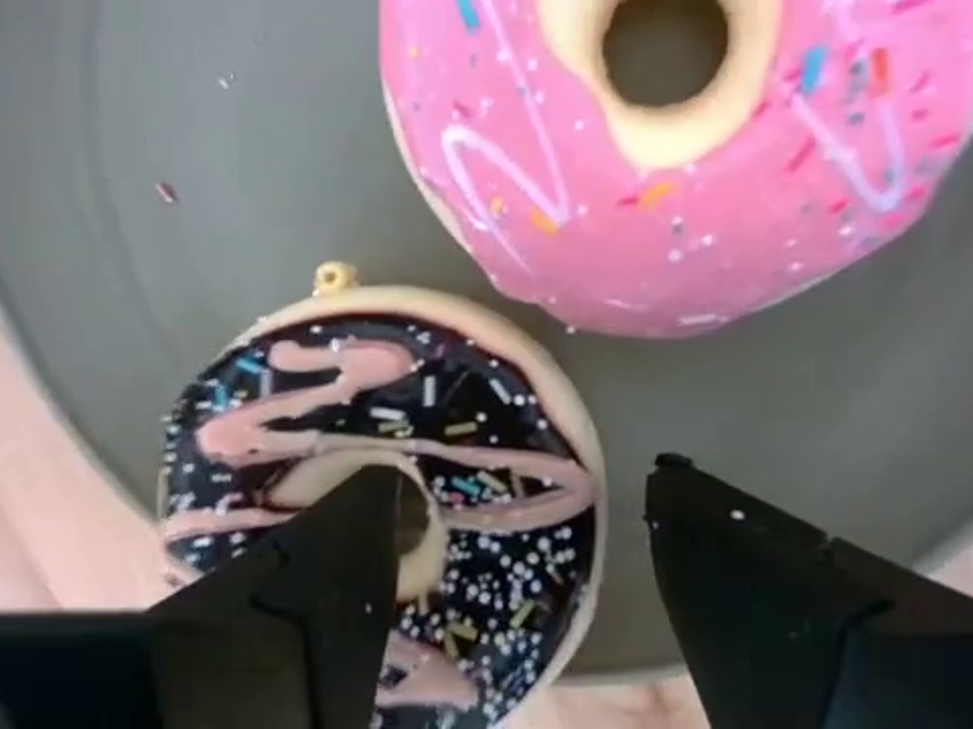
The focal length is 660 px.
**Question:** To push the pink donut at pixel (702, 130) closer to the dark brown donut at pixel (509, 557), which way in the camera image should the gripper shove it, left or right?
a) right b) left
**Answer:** b

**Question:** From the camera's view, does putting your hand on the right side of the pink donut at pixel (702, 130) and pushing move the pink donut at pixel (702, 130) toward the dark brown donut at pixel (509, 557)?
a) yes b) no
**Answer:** a

